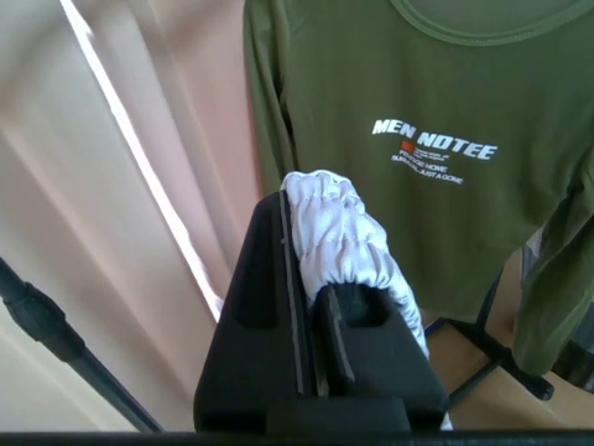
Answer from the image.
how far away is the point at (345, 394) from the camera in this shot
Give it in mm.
71
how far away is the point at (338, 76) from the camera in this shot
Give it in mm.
455
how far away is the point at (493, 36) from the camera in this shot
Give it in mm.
392
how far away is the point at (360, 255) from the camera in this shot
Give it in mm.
92
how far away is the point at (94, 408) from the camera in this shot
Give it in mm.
729
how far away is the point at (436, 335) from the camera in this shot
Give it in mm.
1106
